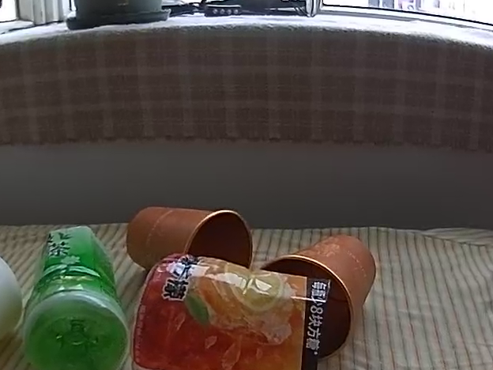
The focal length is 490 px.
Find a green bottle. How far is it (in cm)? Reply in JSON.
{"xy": [74, 317], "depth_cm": 27.0}
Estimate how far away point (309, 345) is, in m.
0.224
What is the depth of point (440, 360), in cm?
30.1
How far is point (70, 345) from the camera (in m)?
0.276
